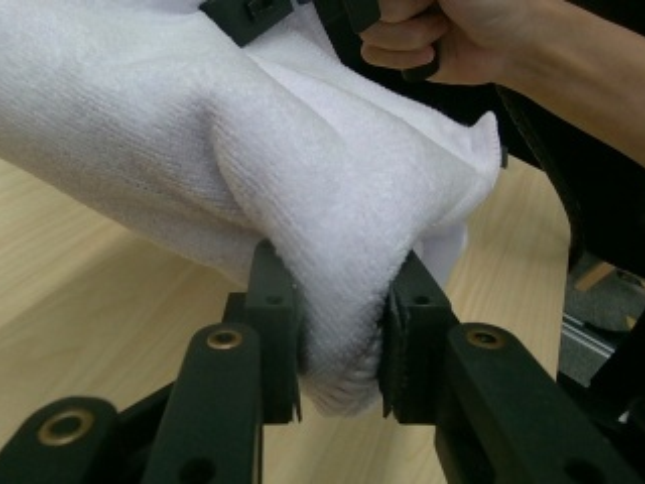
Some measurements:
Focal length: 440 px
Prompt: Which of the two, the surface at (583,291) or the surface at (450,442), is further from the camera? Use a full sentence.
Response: Checking the surface at (583,291) against the surface at (450,442), the farther from the camera turns out to be the surface at (583,291).

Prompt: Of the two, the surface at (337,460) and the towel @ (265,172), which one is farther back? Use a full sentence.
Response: Checking the surface at (337,460) against the towel @ (265,172), the farther from the camera turns out to be the surface at (337,460).

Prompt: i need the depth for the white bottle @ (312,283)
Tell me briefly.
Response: The camera can't see the white bottle from here.

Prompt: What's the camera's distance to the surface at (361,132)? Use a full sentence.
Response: The surface at (361,132) lies at roughly 104 mm from the camera.

